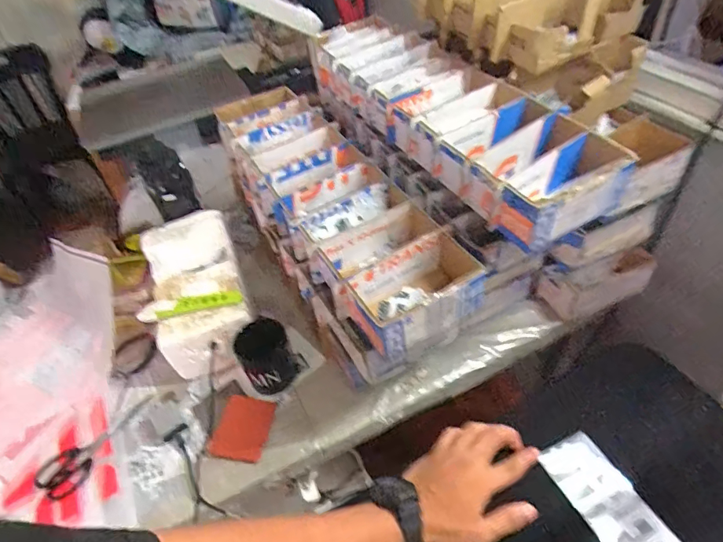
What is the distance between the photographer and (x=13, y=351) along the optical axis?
2.776 ft

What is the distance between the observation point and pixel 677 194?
710 millimetres

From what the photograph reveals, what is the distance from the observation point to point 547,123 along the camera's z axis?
2.028 ft

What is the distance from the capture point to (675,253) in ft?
2.473

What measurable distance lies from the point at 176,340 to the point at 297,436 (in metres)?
0.236

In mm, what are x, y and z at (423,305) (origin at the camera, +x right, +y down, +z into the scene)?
(74, 40, 546)

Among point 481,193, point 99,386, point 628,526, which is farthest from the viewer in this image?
point 99,386

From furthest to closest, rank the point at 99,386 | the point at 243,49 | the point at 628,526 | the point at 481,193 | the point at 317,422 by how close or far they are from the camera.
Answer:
1. the point at 243,49
2. the point at 99,386
3. the point at 317,422
4. the point at 481,193
5. the point at 628,526

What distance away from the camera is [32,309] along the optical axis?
0.907 m

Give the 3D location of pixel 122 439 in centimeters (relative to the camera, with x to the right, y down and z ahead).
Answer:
(-37.0, 26.1, 71.6)

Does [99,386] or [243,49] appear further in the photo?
[243,49]

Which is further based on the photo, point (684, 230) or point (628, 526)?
point (684, 230)

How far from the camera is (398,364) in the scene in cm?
65.2

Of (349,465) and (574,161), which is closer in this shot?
(574,161)

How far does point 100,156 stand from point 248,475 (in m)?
1.194

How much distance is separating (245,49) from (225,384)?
1718 mm

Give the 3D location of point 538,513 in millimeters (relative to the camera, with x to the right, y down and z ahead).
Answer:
(174, 238, 455)

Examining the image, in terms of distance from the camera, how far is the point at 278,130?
85.5 centimetres

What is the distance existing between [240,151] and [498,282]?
497mm

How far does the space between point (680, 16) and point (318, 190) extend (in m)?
0.697

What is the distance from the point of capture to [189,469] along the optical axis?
2.196 ft

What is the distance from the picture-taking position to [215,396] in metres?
0.753

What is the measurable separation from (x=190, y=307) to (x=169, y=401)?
159 millimetres
